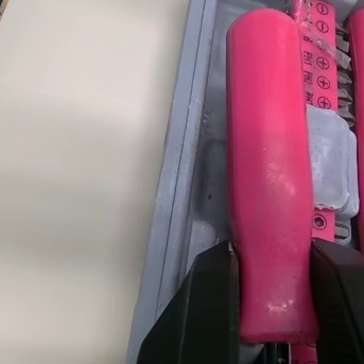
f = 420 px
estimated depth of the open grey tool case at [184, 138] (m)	0.106
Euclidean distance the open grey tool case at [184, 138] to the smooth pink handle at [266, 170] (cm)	2.5
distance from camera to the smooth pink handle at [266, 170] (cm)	9.4
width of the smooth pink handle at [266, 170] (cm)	1.9
